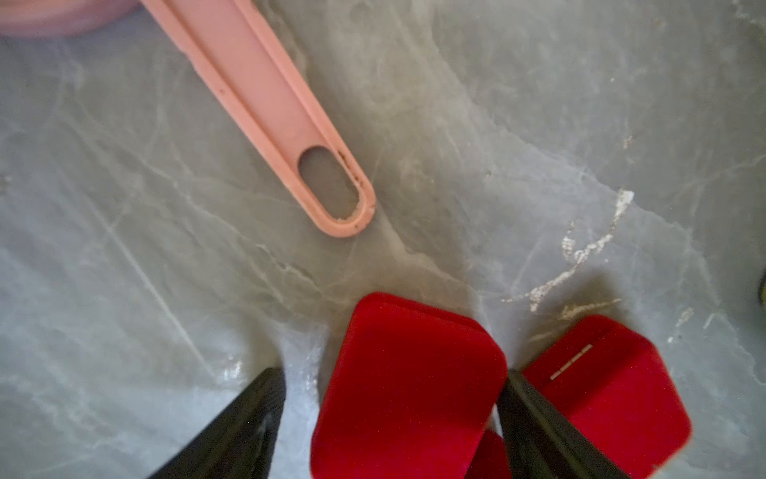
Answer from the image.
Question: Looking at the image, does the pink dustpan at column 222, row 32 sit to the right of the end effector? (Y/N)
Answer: N

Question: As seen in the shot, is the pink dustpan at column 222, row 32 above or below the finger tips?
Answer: Above

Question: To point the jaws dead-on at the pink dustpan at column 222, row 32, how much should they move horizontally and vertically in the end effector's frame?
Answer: Left: 44 millimeters, up: 100 millimeters

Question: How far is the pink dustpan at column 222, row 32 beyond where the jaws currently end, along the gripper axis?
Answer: Around 24 millimeters

